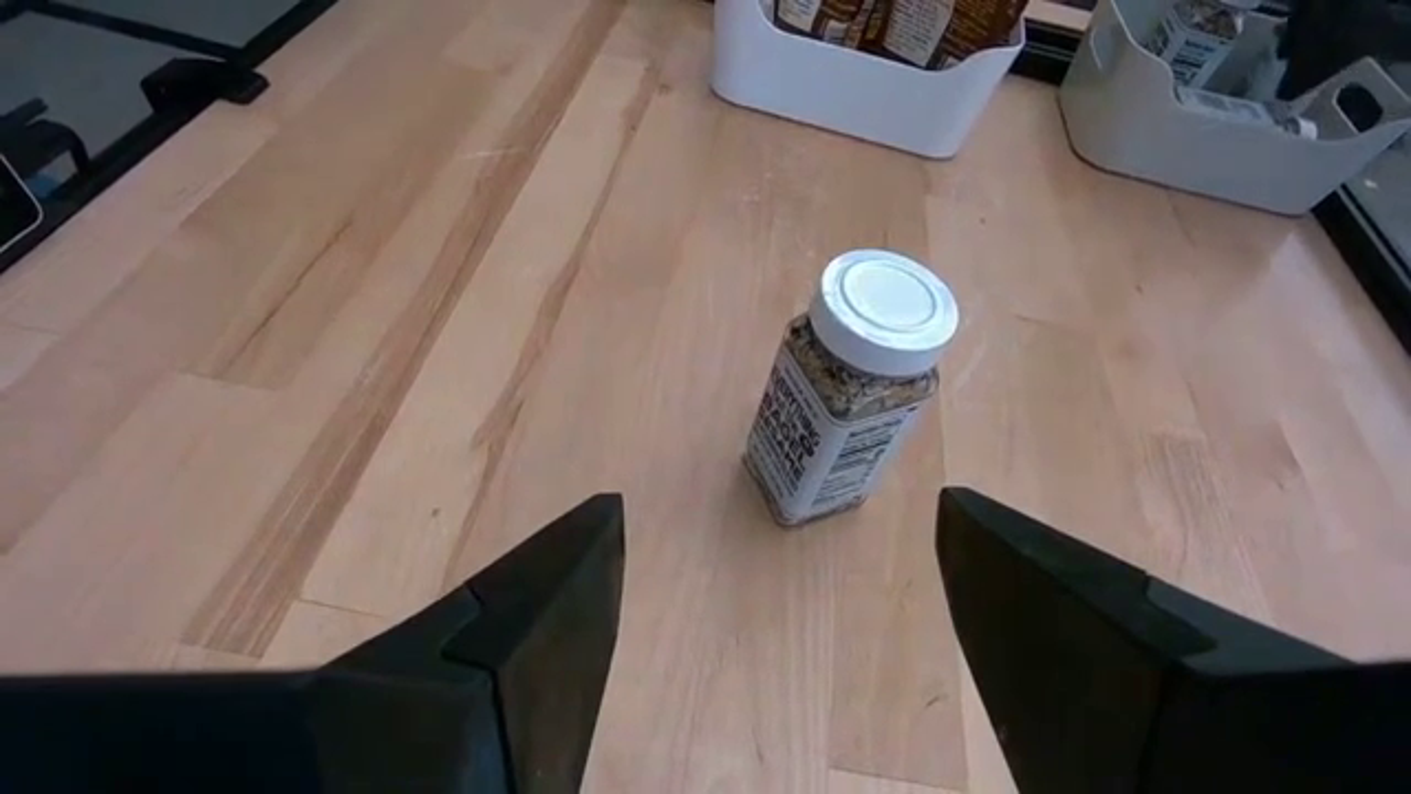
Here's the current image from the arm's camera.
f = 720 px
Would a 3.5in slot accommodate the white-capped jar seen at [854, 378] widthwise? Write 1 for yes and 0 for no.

1

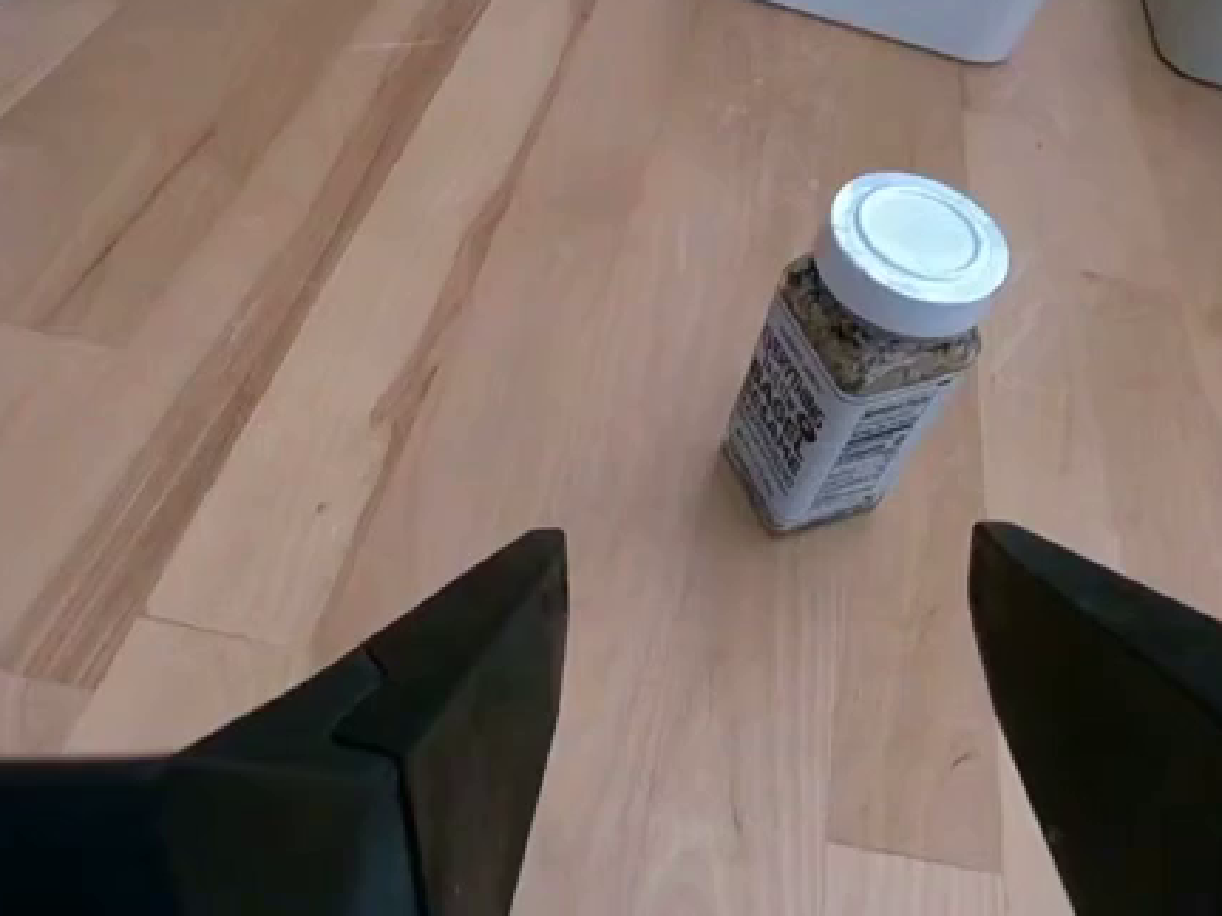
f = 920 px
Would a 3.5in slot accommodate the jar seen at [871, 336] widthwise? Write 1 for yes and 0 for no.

1

